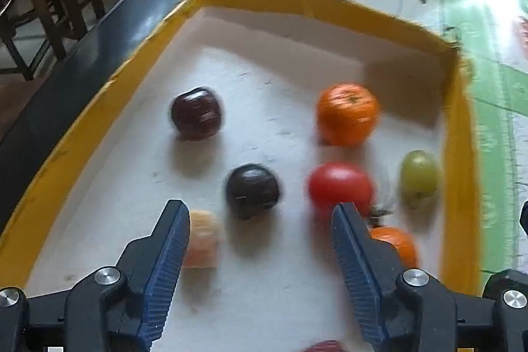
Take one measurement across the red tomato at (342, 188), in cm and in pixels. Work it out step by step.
Actual size ≈ 3.1 cm
Edge pixels: (308, 191), (373, 187)
Size in pixels = √((373 − 308)² + (191 − 187)²) = 65 px
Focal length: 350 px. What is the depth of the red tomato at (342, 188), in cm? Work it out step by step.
Distance = focal length × actual size ÷ size in pixels = 350 × 3.1 ÷ 65 = 16.7 cm
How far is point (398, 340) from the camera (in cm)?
6.4
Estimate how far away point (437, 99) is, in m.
0.221
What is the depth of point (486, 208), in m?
0.181
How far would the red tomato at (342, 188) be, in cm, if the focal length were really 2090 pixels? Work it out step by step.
Distance = focal length × actual size ÷ size in pixels = 2090 × 3.1 ÷ 65 = 99.7 cm
